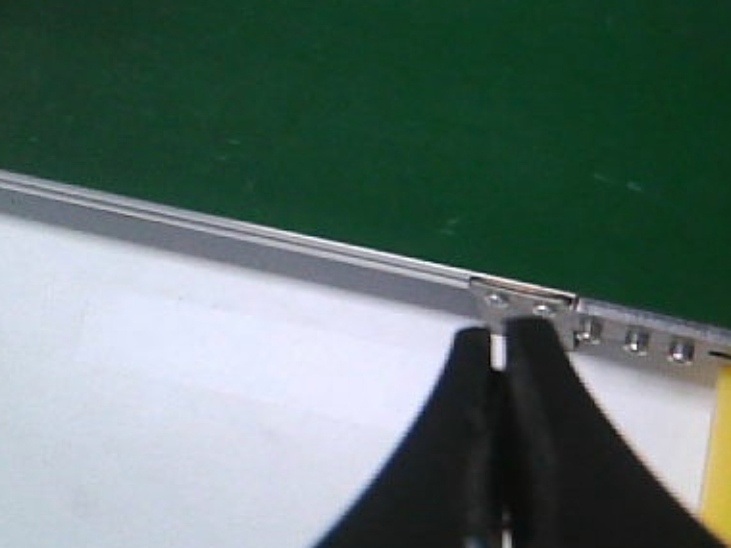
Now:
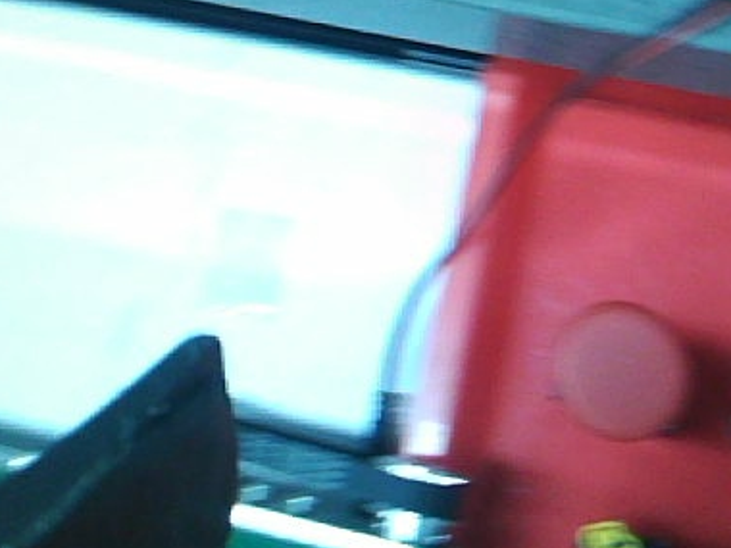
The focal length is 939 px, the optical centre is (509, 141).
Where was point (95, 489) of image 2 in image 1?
on the gripper
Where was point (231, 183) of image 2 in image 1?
out of view
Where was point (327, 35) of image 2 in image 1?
out of view
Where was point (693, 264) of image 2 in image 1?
out of view
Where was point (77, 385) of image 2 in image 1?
out of view
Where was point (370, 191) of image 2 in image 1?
out of view
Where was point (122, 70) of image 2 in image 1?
out of view
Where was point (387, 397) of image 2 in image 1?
out of view
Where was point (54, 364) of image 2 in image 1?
out of view
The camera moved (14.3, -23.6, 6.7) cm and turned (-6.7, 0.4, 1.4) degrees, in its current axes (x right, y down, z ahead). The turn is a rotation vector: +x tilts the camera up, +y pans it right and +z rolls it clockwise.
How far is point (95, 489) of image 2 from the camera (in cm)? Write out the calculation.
Same point in image 1: it moves with the camera, so can't triangulate
Estimated depth ≈ 8.0 cm
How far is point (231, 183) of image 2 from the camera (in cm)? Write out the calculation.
Same point in image 1: out of view, so can't triangulate
Estimated depth ≈ 36.3 cm
